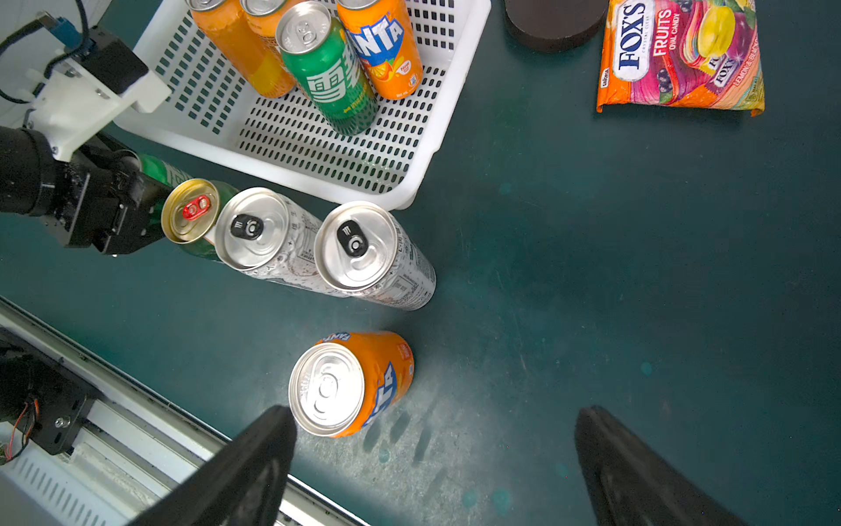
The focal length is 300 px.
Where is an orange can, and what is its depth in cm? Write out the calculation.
Location: (355, 371)
Opposite edges: (320, 341), (377, 416)
Span in the image = sqrt((377 - 320)^2 + (416 - 341)^2) = 94 px
True span: about 6.2 cm
Depth = focal length * true span / span in the image = 300 * 6.2 / 94 = 19.8 cm
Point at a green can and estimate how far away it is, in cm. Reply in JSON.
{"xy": [316, 50], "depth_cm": 26.4}
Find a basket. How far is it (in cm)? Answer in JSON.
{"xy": [273, 139], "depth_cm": 39.5}
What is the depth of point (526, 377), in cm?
28.7
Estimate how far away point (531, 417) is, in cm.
27.8
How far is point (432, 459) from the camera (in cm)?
28.2
